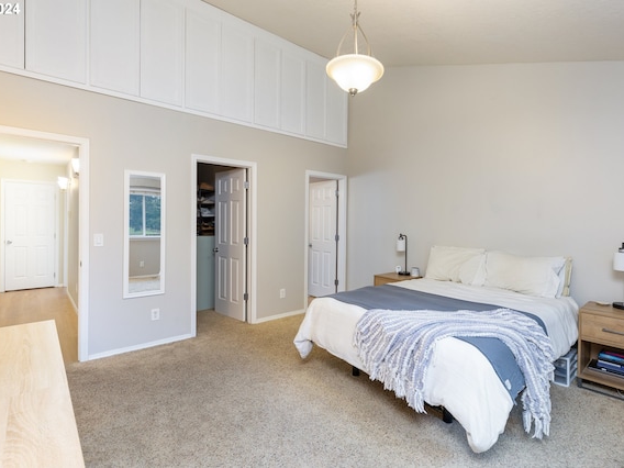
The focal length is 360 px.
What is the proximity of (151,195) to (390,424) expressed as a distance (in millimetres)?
3034

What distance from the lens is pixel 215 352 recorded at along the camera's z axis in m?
3.62

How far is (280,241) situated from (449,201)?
7.20 feet

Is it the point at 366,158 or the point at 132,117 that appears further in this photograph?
the point at 366,158

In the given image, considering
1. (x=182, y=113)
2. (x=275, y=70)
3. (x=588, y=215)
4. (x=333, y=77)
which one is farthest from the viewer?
(x=275, y=70)

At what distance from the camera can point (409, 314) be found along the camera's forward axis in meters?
2.54

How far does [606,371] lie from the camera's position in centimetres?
284

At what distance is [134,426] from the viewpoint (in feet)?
7.65

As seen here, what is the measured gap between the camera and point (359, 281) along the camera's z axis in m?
5.35

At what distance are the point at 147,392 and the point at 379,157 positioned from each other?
153 inches

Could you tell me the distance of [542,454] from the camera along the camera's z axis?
6.67 feet

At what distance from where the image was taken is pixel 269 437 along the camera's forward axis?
2.21 meters

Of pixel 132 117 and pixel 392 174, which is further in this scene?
pixel 392 174

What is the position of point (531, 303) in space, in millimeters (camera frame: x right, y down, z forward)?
(1796, 571, 2910)

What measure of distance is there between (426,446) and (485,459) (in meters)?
0.31

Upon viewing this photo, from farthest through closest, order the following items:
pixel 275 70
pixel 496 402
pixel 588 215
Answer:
1. pixel 275 70
2. pixel 588 215
3. pixel 496 402

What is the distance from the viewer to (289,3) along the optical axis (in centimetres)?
358

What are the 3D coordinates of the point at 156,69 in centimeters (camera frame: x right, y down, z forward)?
(-156, -165, 367)

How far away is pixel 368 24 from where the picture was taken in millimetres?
3517

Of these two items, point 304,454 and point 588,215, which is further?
point 588,215

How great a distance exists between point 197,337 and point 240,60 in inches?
127

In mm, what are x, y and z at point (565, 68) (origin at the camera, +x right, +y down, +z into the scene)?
(2403, -1569, 3362)

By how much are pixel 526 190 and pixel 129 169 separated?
13.1 ft
